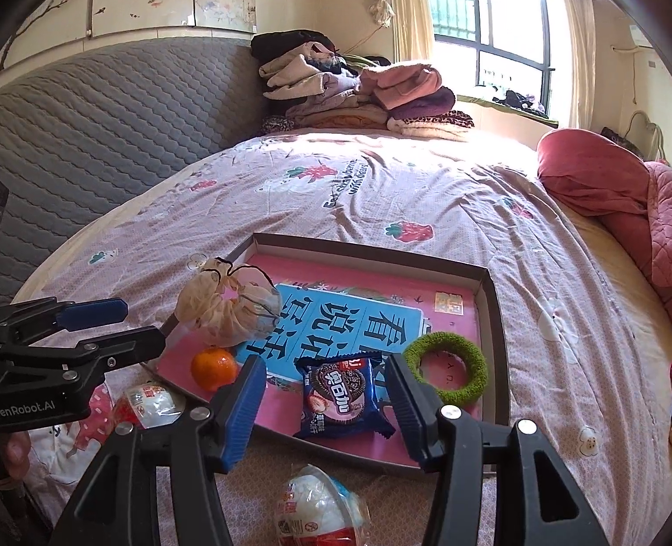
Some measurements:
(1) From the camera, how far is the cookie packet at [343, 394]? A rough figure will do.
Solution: 18 cm.
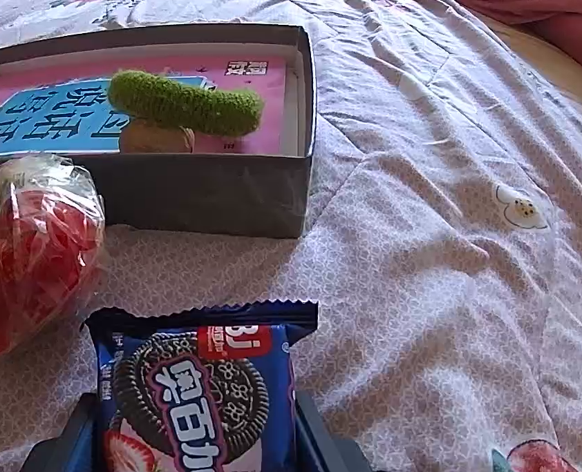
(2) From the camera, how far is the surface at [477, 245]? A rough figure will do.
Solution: 19 cm.
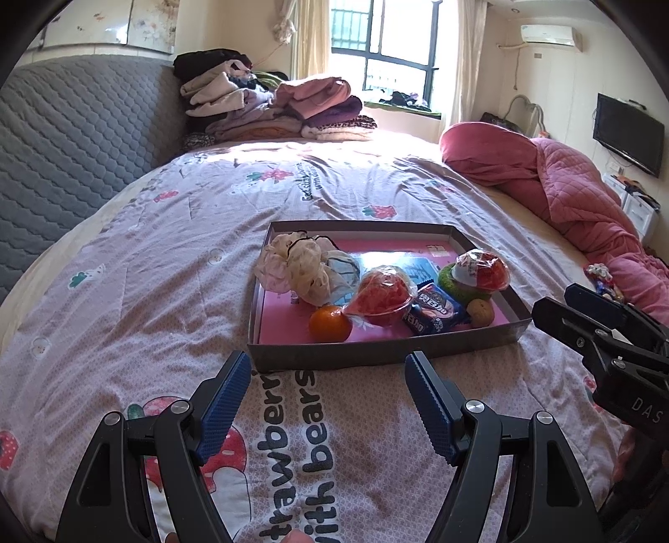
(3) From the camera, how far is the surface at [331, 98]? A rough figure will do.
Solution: 97 cm.
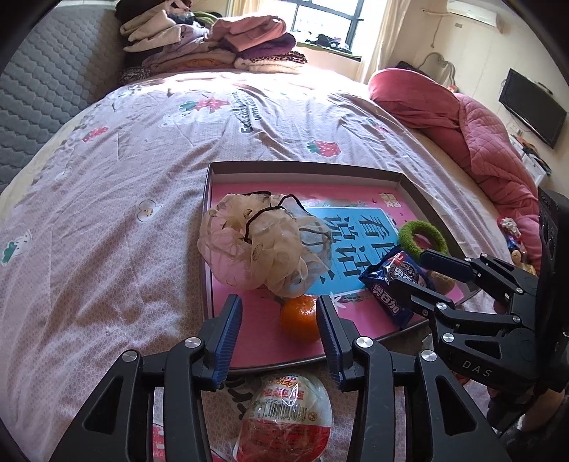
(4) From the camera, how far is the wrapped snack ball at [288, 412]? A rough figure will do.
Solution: 9 cm.
